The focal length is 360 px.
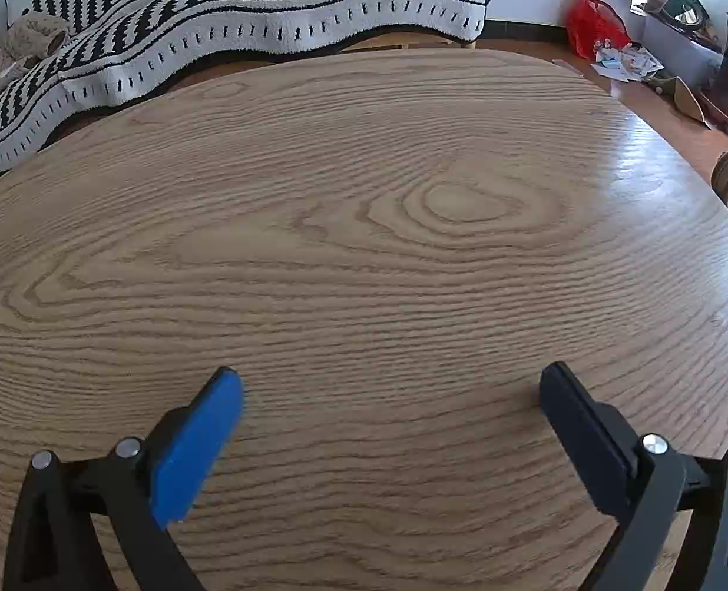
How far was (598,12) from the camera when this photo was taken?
1.04 m

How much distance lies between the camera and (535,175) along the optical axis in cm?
16.1

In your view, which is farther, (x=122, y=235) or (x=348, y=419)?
(x=122, y=235)

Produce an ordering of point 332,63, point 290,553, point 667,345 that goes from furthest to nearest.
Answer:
point 332,63, point 667,345, point 290,553

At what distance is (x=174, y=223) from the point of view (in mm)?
161

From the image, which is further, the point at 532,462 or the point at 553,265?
the point at 553,265

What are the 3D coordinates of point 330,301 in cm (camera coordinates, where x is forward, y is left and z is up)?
(13.2, 1.2, -0.2)

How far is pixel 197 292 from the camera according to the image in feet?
0.45

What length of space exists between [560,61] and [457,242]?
1711 mm

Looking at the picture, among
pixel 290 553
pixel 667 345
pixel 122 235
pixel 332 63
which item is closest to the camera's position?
pixel 290 553

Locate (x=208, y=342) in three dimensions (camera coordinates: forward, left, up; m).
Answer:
(0.126, 0.058, -0.018)

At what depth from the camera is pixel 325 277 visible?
13.7 centimetres

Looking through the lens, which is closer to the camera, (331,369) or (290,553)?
(290,553)

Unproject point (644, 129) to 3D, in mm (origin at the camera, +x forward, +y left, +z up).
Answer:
(188, -209, 122)

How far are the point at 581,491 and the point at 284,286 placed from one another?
0.423 feet

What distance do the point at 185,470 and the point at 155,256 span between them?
0.364 ft

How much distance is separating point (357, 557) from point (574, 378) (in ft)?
0.27

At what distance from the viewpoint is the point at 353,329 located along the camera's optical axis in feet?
0.41

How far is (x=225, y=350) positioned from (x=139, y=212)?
10.8 cm

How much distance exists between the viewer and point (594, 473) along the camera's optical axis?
0.223ft

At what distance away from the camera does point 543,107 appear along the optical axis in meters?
0.20

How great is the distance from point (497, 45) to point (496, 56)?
4.818 ft

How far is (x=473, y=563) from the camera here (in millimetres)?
81
